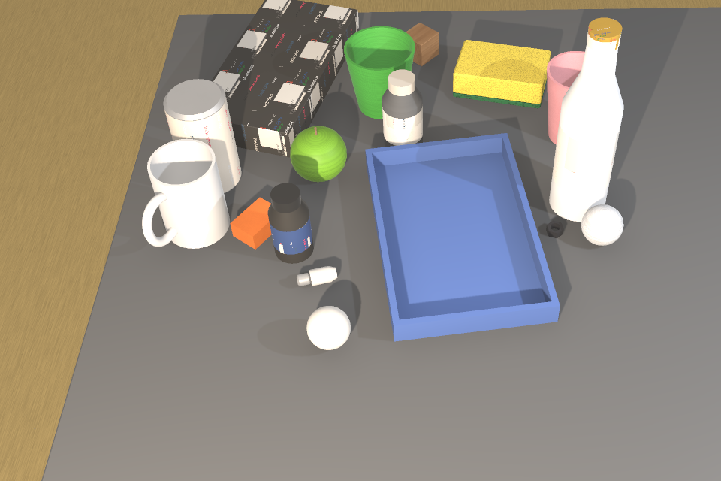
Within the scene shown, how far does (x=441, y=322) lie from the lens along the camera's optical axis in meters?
0.931

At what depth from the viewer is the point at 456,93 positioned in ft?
3.857

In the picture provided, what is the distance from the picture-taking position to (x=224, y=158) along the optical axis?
1055 mm

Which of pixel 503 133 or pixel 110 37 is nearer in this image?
pixel 503 133

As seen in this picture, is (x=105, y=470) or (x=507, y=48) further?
(x=507, y=48)

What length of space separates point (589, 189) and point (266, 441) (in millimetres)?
417

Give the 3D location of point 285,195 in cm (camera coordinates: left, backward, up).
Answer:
(7.5, -96.8, 4.6)

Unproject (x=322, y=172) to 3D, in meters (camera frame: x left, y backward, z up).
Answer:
(0.042, -1.063, 0.075)

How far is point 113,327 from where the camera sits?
978mm

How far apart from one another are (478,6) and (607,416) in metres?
2.117

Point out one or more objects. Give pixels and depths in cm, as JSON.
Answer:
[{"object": "ball", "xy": [328, 328], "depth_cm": 91.5}, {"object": "bottle", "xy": [402, 110], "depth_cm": 106.7}]

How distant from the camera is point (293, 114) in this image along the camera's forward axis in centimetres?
111.7

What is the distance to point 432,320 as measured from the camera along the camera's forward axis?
0.929 meters

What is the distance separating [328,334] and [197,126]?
10.50 inches

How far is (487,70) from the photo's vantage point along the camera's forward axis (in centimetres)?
115.4

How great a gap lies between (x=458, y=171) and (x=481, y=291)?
0.173 m

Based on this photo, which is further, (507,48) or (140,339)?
(507,48)

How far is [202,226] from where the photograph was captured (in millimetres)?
1019
